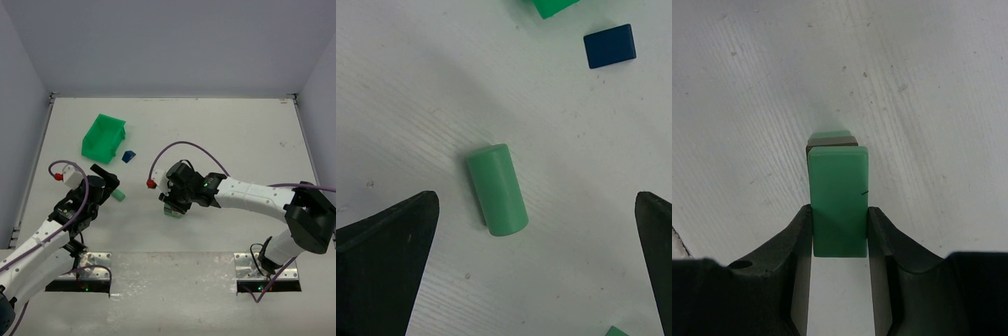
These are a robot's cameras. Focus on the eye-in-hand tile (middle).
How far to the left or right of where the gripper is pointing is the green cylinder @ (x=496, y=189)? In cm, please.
left by 3
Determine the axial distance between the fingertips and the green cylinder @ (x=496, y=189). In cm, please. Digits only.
5
